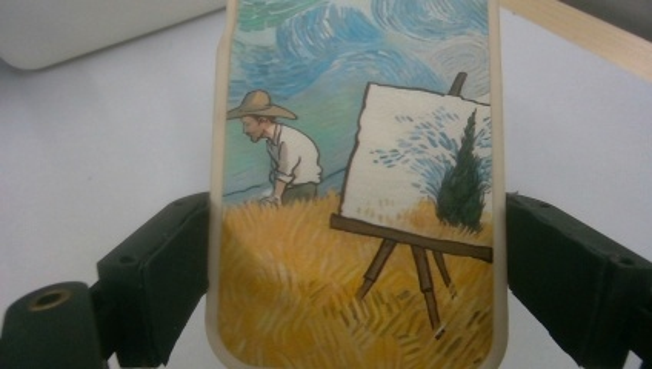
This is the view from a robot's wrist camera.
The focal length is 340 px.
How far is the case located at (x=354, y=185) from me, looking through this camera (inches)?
It's 3.0in away.
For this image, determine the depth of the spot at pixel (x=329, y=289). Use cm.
It's about 7.4cm away.
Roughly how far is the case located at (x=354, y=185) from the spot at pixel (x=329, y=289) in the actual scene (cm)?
2.4cm or so.
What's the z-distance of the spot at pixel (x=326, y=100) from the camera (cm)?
Its depth is about 7.9cm.
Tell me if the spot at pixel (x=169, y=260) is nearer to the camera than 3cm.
nope
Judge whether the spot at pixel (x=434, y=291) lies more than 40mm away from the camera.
yep
